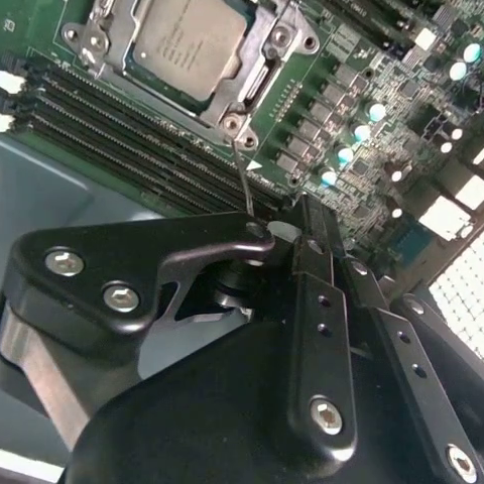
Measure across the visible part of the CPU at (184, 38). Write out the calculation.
Real size ≈ 4.1 cm
Edges: (145, 19), (231, 61)
Size in pixels = √((231 - 145)² + (61 - 19)²) = 96 px
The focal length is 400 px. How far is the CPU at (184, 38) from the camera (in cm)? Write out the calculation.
Depth = focal length · real size / size in pixels = 400 · 4.1 / 96 = 17.1 cm
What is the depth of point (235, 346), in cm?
7.7
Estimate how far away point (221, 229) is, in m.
0.103
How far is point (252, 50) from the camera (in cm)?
18.3
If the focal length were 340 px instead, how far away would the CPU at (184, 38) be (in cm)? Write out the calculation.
Depth = focal length · real size / size in pixels = 340 · 4.1 / 96 = 14.5 cm
